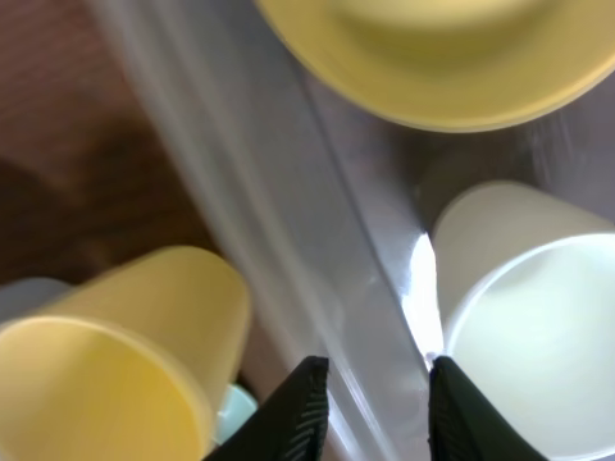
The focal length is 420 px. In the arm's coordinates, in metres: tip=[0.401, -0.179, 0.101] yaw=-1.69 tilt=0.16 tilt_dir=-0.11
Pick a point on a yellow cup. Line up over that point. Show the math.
Yellow cup: at (95, 377)
Where the gripper would land: (368, 236)
Gap right in the picture ≈ -0.109 m
Gap up in the picture ≈ -0.045 m
Picture right, in the arm's axes = (cos(yaw), sin(yaw)) = (cos(-1.69), sin(-1.69)) = (-0.119, -0.993)
Picture up, in the arm's axes = (-sin(yaw), cos(yaw)) = (0.993, -0.119)
Move = gap right × picture right + gap up × picture up = -0.109 × (-0.119, -0.993) + (-0.045) × (0.993, -0.119) = (-0.032, 0.114) m
New position = tip + move = (0.401, -0.179) + (-0.032, 0.114) = (0.369, -0.065) m
Distance to move = √((-0.032)² + 0.114²) = 0.118 m
Already lined up (within 0.02 m)? 0.118 ≥ 0.02, so no
